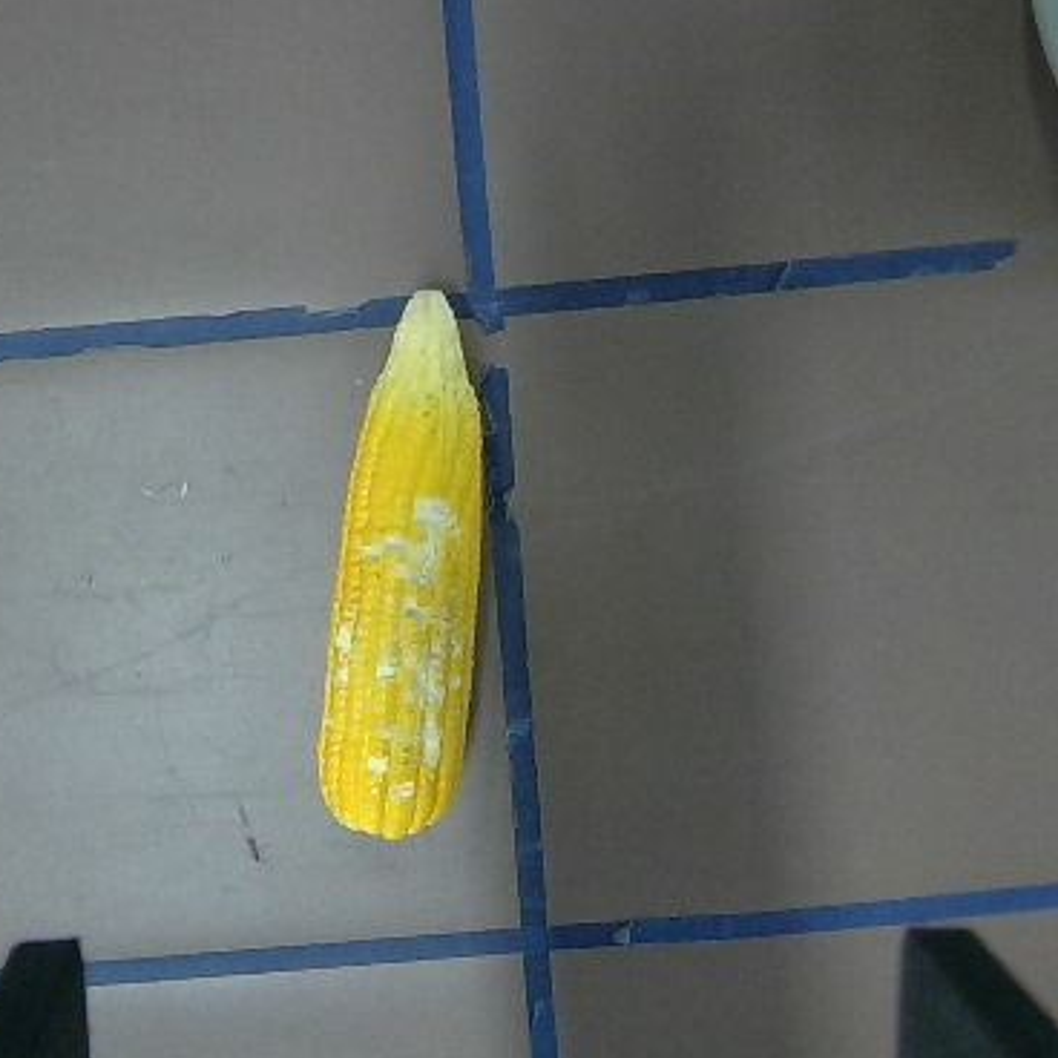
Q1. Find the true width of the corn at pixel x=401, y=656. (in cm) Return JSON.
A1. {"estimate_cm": 5}

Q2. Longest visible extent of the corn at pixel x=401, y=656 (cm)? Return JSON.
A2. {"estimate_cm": 19}

